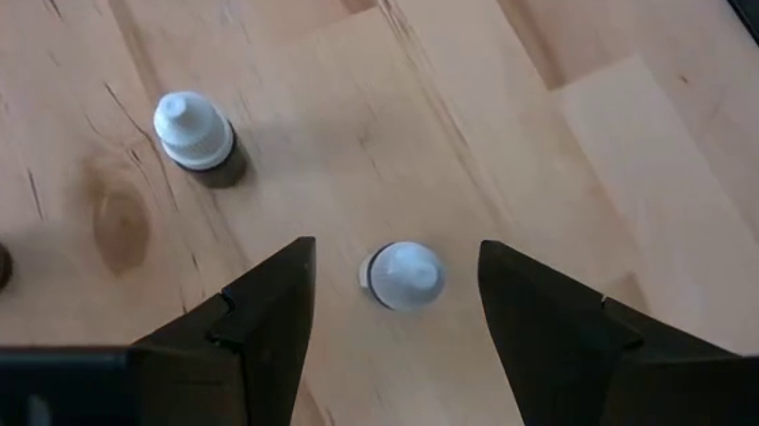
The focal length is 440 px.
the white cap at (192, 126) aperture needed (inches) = 0.9
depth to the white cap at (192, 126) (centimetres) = 10.4
